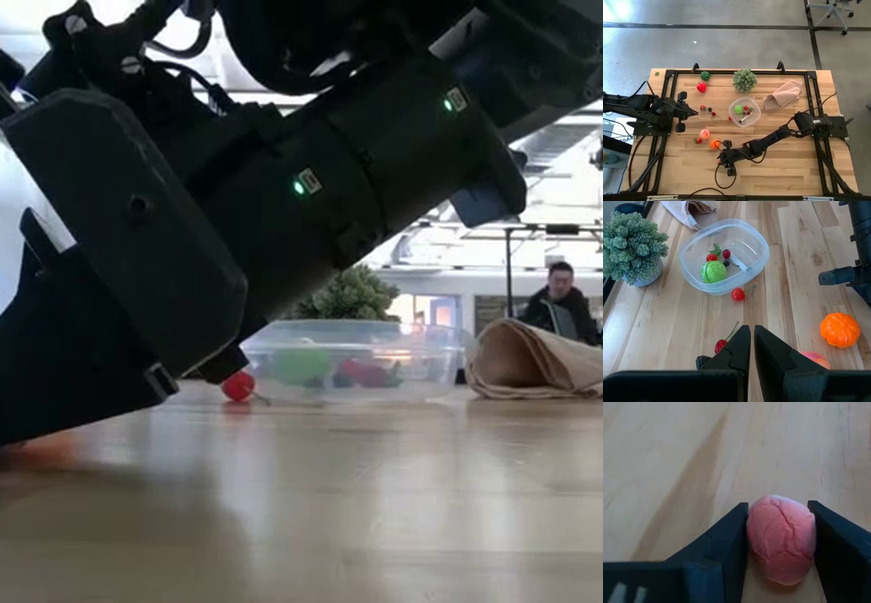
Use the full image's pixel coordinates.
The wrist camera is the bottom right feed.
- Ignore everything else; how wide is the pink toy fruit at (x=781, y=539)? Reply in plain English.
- The real width of the pink toy fruit at (x=781, y=539) is roughly 24 mm.
